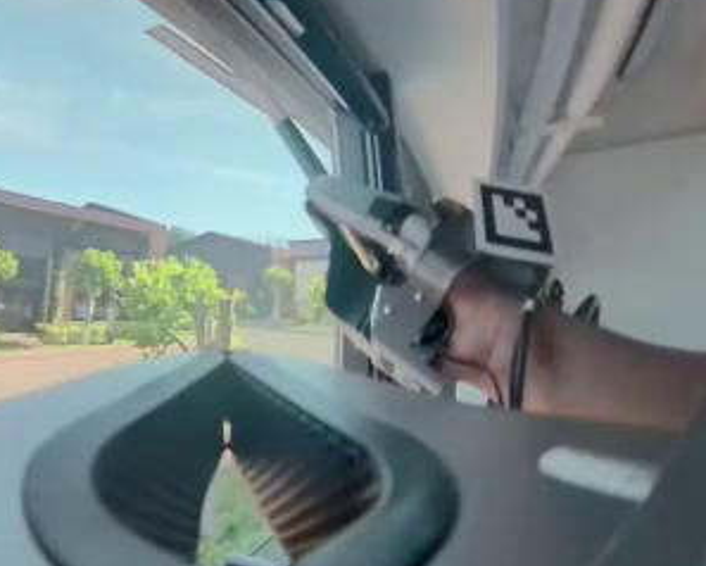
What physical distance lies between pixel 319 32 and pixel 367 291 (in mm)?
334

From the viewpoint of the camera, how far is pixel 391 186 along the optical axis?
72.7 cm

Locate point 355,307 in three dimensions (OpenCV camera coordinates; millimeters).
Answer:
(2, 21, 322)

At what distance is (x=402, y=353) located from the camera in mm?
278

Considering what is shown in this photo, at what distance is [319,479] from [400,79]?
833mm

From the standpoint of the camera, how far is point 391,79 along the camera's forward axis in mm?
741

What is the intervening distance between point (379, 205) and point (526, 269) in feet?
0.385

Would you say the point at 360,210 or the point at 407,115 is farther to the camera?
the point at 407,115

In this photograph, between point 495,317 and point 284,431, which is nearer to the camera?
point 284,431

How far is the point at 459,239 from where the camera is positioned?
264 millimetres

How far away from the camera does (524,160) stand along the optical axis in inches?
77.41

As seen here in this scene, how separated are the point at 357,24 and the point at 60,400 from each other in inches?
26.83

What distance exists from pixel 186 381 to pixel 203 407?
0.011 m

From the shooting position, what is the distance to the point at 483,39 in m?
0.621

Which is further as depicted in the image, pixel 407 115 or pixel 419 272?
pixel 407 115

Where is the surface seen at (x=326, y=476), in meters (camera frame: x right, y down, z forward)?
(-0.004, 0.045, 0.085)

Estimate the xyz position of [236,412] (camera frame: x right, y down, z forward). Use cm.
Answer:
(-3.2, 4.0, 10.5)

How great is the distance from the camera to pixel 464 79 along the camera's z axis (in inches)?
30.23

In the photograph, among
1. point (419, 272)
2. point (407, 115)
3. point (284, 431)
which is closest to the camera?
point (284, 431)

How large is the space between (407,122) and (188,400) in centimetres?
102.6

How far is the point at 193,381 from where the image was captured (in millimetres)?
90

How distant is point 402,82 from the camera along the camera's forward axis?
75.7cm

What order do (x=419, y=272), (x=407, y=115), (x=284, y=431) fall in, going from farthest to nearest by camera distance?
(x=407, y=115) > (x=419, y=272) > (x=284, y=431)
